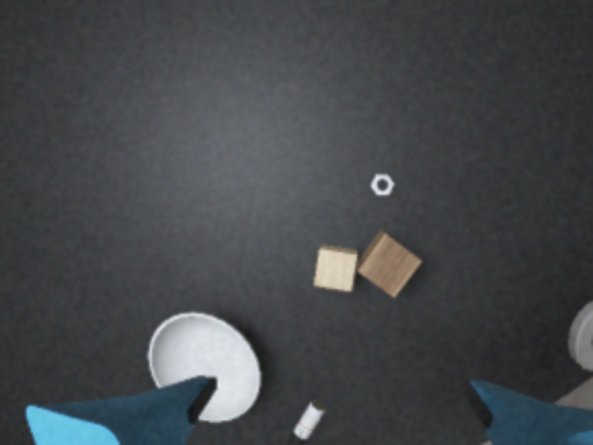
**State the distance between the gripper fingertips and the battery seen at column 306, row 425.**
31.0 cm

**Point column 146, row 95 sits on which side of the fingers, left or right?**
left

**my fingertips and the bowl seen at column 208, row 355, less than 49 cm apart?**
yes

**Is the cube seen at column 388, row 263 left or right of the robot hand?**
right

**What's the along-axis gap between the gripper tips and the cube seen at column 388, row 263?**
22.1 cm

